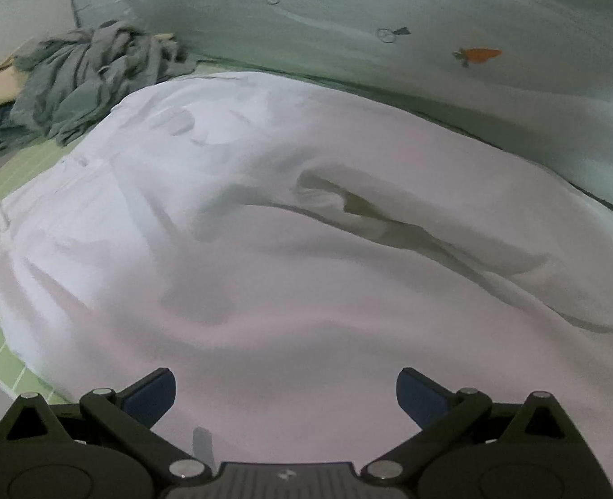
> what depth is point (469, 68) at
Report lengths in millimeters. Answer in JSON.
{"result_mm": 411}
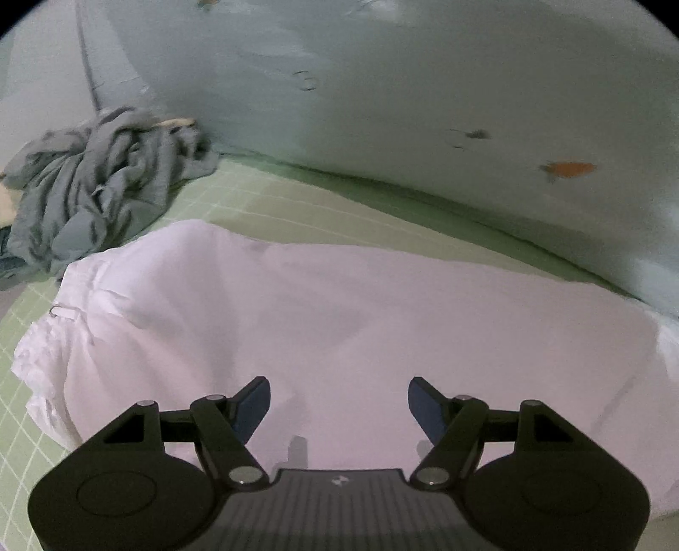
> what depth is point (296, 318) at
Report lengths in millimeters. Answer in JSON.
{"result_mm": 273}
